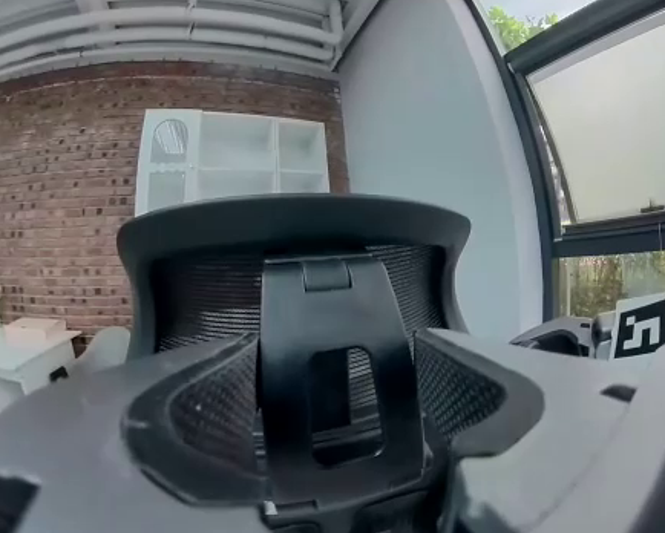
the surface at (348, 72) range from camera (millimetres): 1408
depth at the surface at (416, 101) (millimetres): 931
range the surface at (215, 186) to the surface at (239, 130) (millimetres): 365
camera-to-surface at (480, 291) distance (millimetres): 838
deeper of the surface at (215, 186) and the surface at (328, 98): surface at (328, 98)
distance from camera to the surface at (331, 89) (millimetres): 1558
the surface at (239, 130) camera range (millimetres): 1162
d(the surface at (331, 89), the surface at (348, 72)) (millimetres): 208
